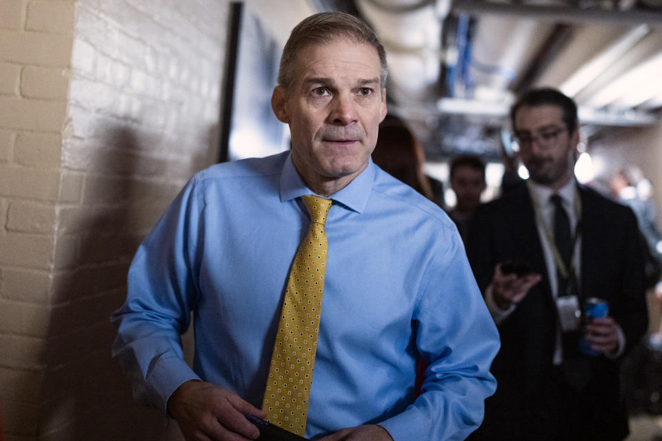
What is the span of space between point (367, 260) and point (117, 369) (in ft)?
3.14

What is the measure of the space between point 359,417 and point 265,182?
572mm

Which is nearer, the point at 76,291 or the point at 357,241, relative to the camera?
the point at 357,241

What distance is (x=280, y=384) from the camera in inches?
44.4

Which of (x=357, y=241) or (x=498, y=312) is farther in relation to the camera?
(x=498, y=312)

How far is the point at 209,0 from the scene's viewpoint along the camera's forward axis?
2117 mm

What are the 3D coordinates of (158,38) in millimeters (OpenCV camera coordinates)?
(-542, -574, 1737)

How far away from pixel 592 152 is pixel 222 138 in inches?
385

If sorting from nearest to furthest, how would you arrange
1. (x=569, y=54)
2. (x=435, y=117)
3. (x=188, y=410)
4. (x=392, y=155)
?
1. (x=188, y=410)
2. (x=392, y=155)
3. (x=569, y=54)
4. (x=435, y=117)

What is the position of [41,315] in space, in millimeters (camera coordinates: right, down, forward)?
(-710, 233, 1355)

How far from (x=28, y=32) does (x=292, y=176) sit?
736 mm

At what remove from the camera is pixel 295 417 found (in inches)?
44.2

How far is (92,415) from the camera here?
158 centimetres

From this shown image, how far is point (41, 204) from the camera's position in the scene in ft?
4.42

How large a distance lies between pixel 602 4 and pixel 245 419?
157 inches

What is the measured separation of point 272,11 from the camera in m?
2.87

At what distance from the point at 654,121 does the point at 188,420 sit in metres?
7.49

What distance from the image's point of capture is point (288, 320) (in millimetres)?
1146

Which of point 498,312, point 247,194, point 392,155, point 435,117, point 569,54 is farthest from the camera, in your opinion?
point 435,117

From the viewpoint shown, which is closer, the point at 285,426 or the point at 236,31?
the point at 285,426

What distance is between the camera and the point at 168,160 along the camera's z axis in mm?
1926

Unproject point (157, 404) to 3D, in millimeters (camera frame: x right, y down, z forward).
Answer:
(-360, 382, 1145)

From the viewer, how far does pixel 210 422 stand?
1.04m
